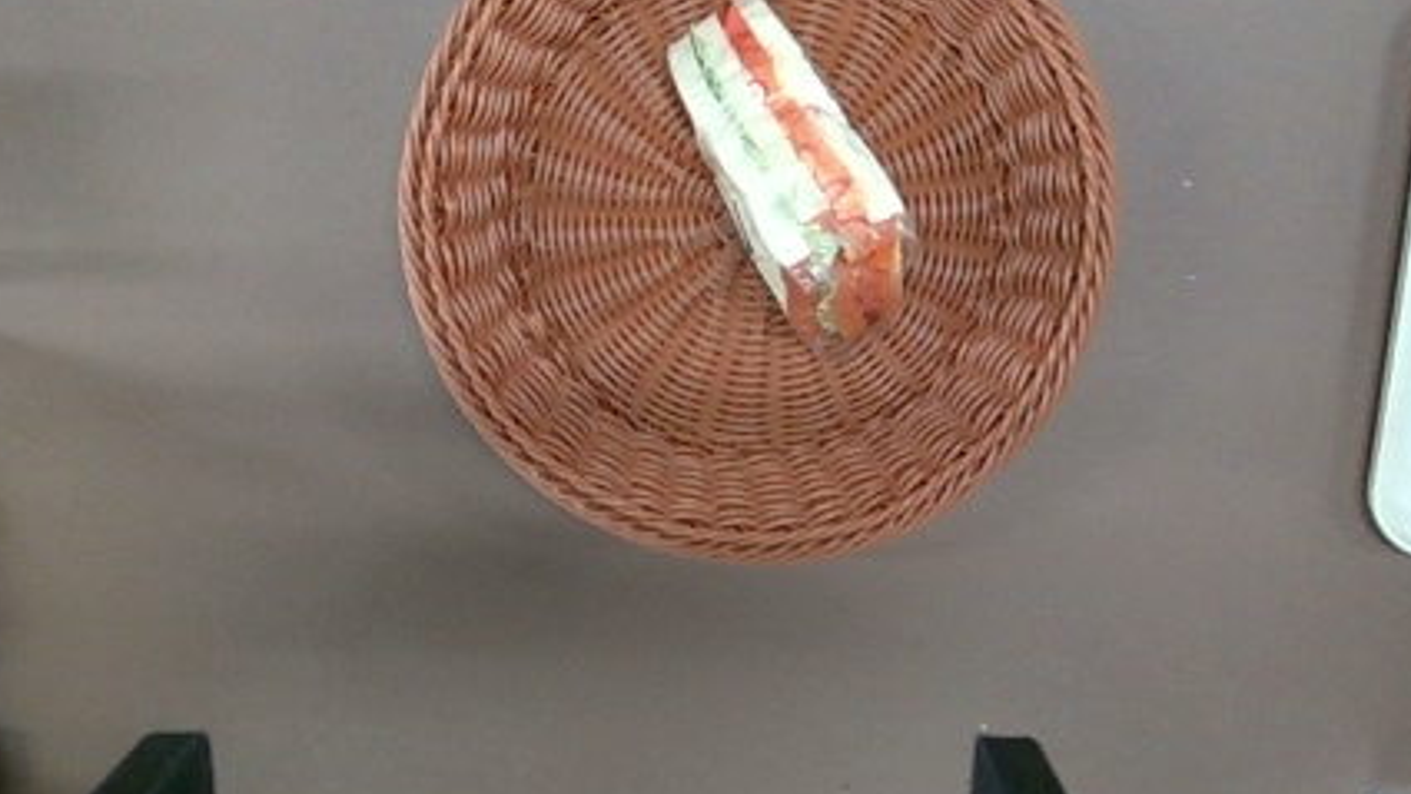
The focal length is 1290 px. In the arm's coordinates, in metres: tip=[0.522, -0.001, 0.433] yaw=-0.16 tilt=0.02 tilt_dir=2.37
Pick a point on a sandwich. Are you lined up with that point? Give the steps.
Sandwich: at (788, 161)
Where the gripper would land: (682, 315)
Error right in the picture ≈ 0.041 m
Error up in the picture ≈ 0.069 m
Picture right, in the arm's axes = (cos(yaw), sin(yaw)) = (cos(-0.16), sin(-0.16)) = (0.987, -0.159)
Picture up, in the arm's axes = (-sin(yaw), cos(yaw)) = (0.159, 0.987)
Move = error right × picture right + error up × picture up = 0.041 × (0.987, -0.159) + 0.069 × (0.159, 0.987) = (0.051, 0.062) m
Goal = tip + move = (0.522, -0.001) + (0.051, 0.062) = (0.573, 0.061) m
Length of the move = √(0.051² + 0.062²) = 0.080 m
Lined up (within 0.02 m)? 0.080 ≥ 0.02, so no
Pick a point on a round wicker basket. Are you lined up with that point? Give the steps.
Round wicker basket: at (526, 294)
Where the gripper would land: (682, 315)
Error right in the picture ≈ -0.070 m
Error up in the picture ≈ 0.011 m
Picture right, in the arm's axes = (cos(yaw), sin(yaw)) = (cos(-0.16), sin(-0.16)) = (0.987, -0.159)
Picture up, in the arm's axes = (-sin(yaw), cos(yaw)) = (0.159, 0.987)
Move = error right × picture right + error up × picture up = -0.070 × (0.987, -0.159) + 0.011 × (0.159, 0.987) = (-0.067, 0.022) m
Goal = tip + move = (0.522, -0.001) + (-0.067, 0.022) = (0.455, 0.021) m
Length of the move = √((-0.067)² + 0.022²) = 0.071 m
Lined up (within 0.02 m)? 0.071 ≥ 0.02, so no
